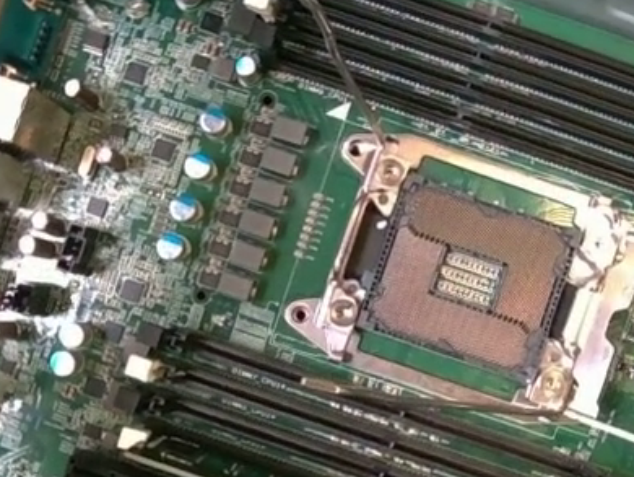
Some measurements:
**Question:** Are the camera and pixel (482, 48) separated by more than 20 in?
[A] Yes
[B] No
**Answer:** B

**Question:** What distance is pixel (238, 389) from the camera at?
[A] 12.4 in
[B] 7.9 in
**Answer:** B

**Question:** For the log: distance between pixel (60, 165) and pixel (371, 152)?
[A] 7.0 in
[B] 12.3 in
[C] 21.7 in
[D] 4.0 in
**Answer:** D

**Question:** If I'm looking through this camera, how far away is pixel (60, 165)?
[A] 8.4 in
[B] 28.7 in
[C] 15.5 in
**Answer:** A

